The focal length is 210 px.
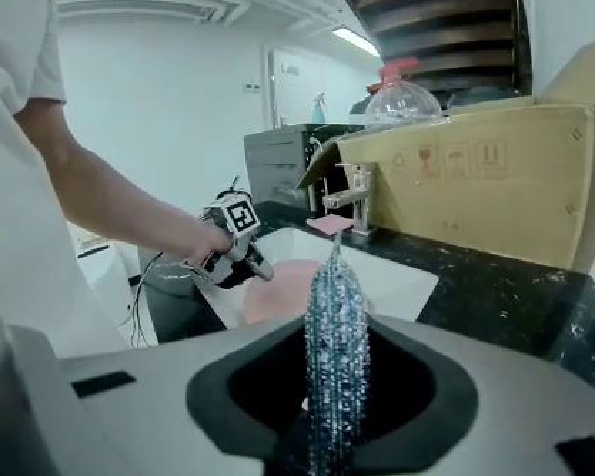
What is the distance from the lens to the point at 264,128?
2.485m

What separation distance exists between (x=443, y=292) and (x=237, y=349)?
0.326 metres

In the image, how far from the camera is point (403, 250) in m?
0.418

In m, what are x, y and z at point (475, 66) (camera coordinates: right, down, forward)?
(1.511, -1.499, 1.117)

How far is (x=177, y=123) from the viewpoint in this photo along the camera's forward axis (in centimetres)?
191.5

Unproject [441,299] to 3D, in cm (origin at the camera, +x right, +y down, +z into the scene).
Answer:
(21.0, 10.0, 27.5)

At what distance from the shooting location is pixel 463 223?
34.7cm

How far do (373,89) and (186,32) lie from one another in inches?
92.67

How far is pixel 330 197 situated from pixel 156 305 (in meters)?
0.373

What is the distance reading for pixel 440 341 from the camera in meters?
0.068

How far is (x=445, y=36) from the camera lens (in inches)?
41.05

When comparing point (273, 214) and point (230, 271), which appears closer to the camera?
point (230, 271)

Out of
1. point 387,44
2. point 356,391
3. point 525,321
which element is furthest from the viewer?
point 387,44

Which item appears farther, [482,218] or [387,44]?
[387,44]

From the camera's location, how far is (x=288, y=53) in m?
2.267

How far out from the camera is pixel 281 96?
243.7 cm

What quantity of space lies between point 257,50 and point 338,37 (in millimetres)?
1551

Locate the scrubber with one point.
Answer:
[334, 277]
